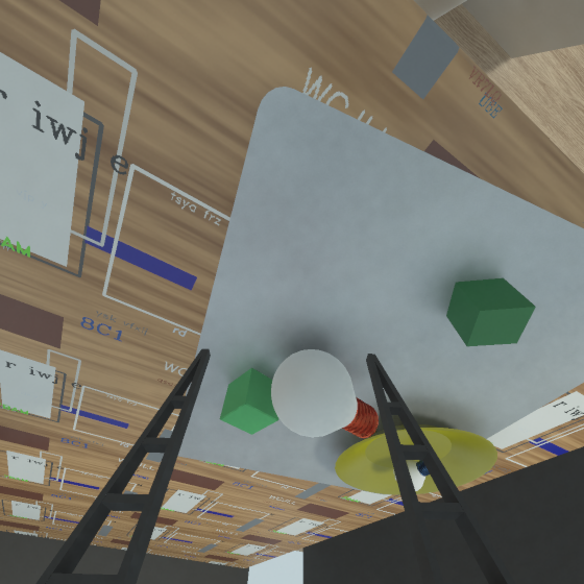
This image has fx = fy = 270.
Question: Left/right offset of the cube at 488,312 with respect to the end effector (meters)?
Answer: 0.109 metres to the right

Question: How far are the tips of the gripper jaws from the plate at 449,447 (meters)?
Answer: 0.265 metres

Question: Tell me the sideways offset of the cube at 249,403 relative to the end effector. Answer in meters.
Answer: 0.030 metres to the left

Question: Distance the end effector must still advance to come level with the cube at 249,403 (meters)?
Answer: 0.021 metres

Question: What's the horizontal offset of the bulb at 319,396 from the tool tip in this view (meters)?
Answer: 0.019 metres to the right

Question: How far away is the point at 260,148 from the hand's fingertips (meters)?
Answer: 0.102 metres

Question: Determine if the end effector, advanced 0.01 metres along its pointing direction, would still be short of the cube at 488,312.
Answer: yes

